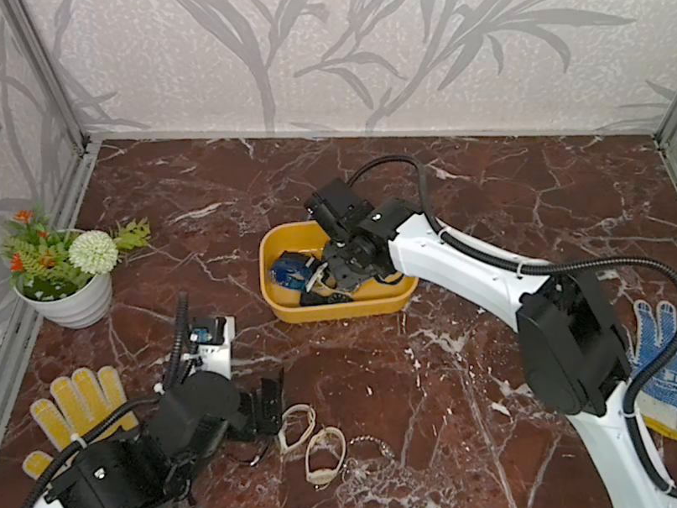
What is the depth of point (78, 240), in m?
0.876
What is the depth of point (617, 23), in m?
1.083
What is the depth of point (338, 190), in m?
0.783
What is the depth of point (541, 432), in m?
0.866
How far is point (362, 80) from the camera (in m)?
1.180
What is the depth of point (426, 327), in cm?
97.1
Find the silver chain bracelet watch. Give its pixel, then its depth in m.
(386, 449), 0.844 m
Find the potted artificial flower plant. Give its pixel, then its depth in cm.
(66, 280), 90.1 cm
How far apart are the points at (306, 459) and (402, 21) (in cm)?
71.9
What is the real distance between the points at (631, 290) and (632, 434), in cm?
45.2
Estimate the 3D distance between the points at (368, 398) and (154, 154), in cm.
63.9
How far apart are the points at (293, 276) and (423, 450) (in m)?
0.329
